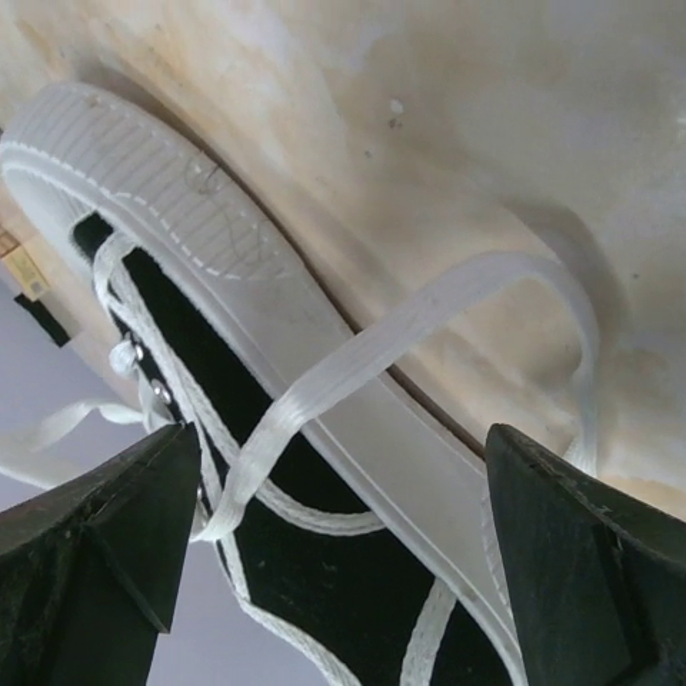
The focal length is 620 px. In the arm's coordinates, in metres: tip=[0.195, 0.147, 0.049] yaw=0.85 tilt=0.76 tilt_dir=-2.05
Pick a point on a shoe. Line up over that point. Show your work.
Shoe: at (250, 363)
Going straight down, the gripper lands at: (439, 333)
Error right in the picture ~ -0.035 m
Error up in the picture ~ -0.012 m
Picture right, in the arm's axes = (cos(yaw), sin(yaw)) = (cos(0.85), sin(0.85)) = (0.660, 0.751)
Picture up, in the arm's axes = (-sin(yaw), cos(yaw)) = (-0.751, 0.660)
Move = error right * picture right + error up * picture up = -0.035 * (0.660, 0.751) + (-0.012) * (-0.751, 0.660) = (-0.014, -0.034) m
Goal = tip + move = (0.195, 0.147) + (-0.014, -0.034) = (0.181, 0.113) m
Length of the move = sqrt((-0.014)**2 + (-0.034)**2) = 0.037 m
Lined up to begin with (within 0.02 m)? 0.037 >= 0.02, so no
